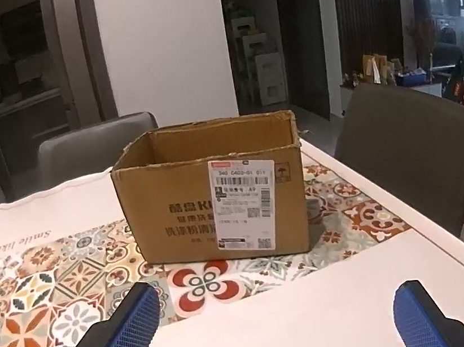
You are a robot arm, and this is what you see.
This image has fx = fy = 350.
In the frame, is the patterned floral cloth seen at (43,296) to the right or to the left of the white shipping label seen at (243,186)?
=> left
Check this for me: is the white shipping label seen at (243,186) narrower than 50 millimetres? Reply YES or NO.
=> NO
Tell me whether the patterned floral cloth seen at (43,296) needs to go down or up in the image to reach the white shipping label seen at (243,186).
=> up
